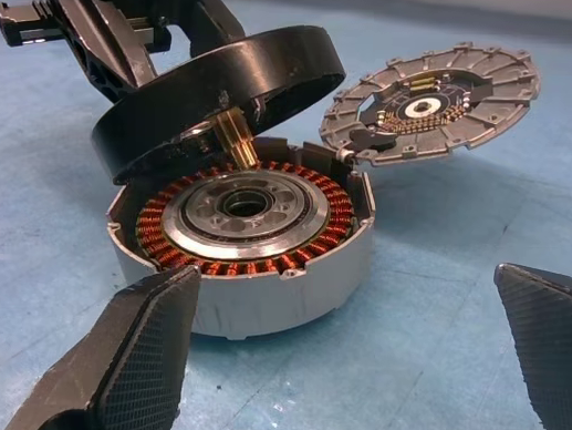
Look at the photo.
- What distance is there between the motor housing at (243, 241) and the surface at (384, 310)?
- 5.7 centimetres
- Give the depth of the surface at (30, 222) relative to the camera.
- 21.0 centimetres
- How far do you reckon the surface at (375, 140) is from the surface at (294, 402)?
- 11.0 centimetres
